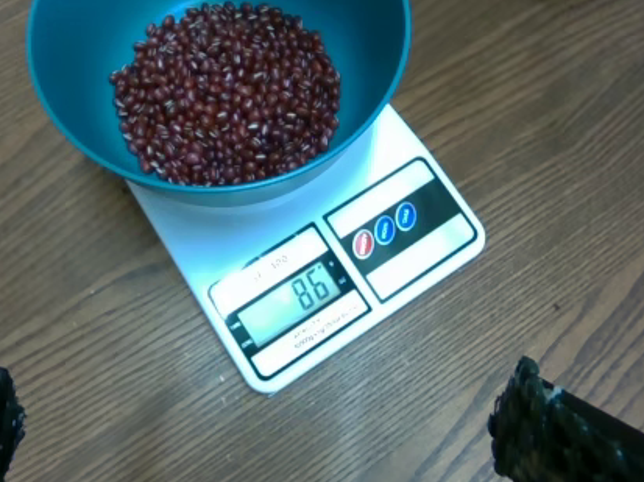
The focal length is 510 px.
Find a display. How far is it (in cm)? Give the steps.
Location: (301, 295)
Opposite edges: (247, 330), (331, 276)
Apparent size = √((331 − 247)² + (330 − 276)²) = 100 px
Real size ≈ 5.2 cm
Depth = focal length × real size ÷ apparent size = 510 × 5.2 ÷ 100 = 26.5 cm
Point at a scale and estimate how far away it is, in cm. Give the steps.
Location: (304, 264)
Opposite edges: (193, 292), (429, 151)
Apparent size = √((429 − 193)² + (292 − 151)²) = 275 px
Real size ≈ 15.1 cm
Depth = focal length × real size ÷ apparent size = 510 × 15.1 ÷ 275 = 28.0 cm
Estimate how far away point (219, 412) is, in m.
0.26
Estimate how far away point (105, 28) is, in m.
0.27
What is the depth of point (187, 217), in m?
0.27
